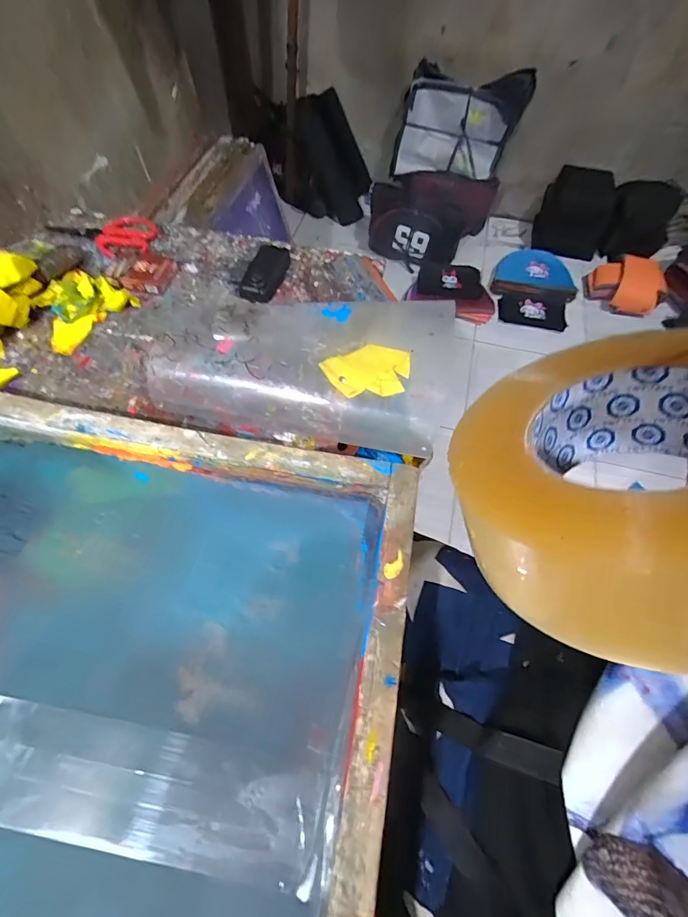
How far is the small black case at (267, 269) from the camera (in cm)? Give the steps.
Edges: (279, 246), (252, 302)
Physical span ≈ 9.4 cm
Apparent span = √((279 − 252)² + (302 − 246)²) = 62 px
Focal length ≈ 400 px
Distance = focal length × physical span / apparent span = 400 × 9.4 / 62 = 60.6 cm
